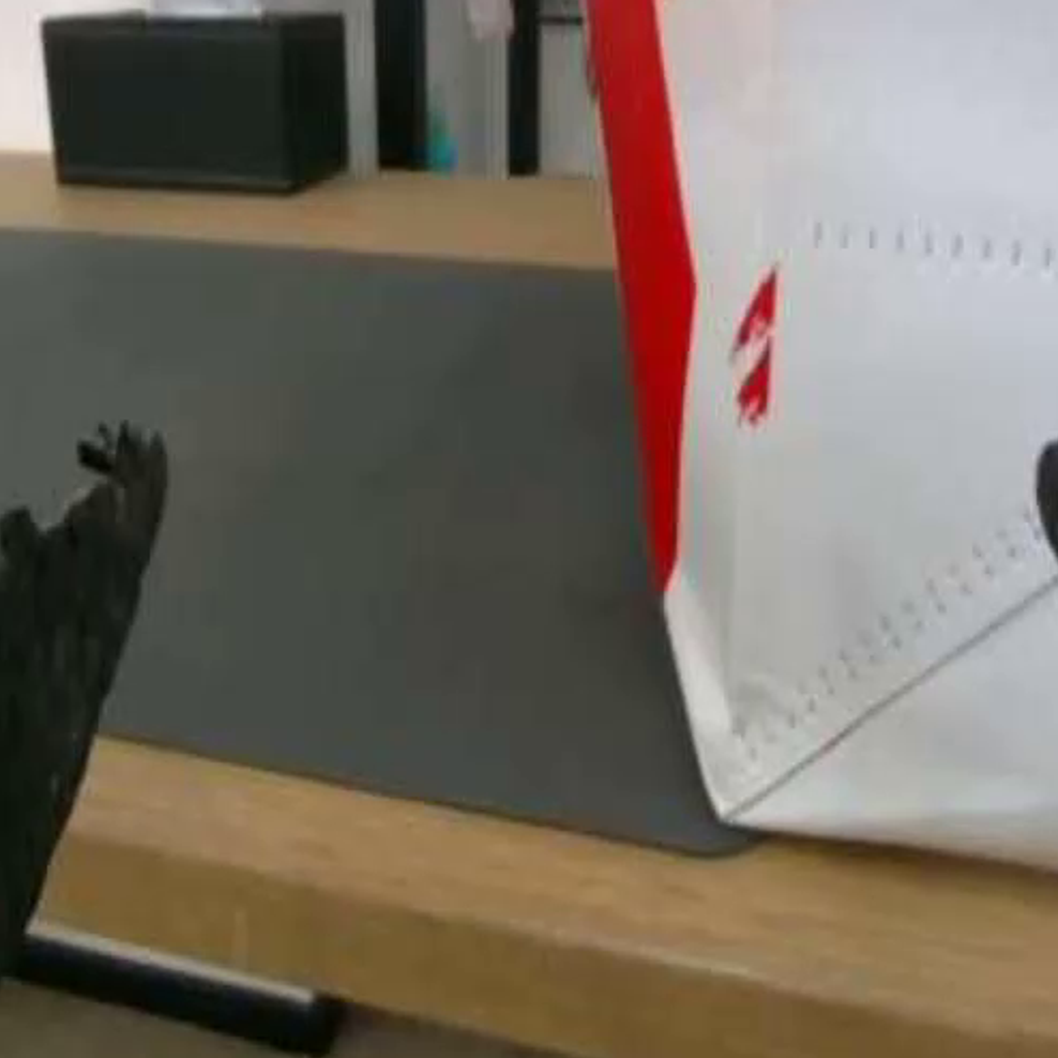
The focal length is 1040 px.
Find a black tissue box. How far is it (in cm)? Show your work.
Pixel: (163, 99)
Edge pixels: (50, 102), (345, 102)
Size in pixels = 345 - 50 = 295 px
Physical size ~ 22.9 cm
Distance = focal length * physical size / size in pixels = 1040 * 22.9 / 295 = 80.7 cm
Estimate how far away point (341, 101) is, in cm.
87.1
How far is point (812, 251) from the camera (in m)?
0.216
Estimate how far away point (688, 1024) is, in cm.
23.7
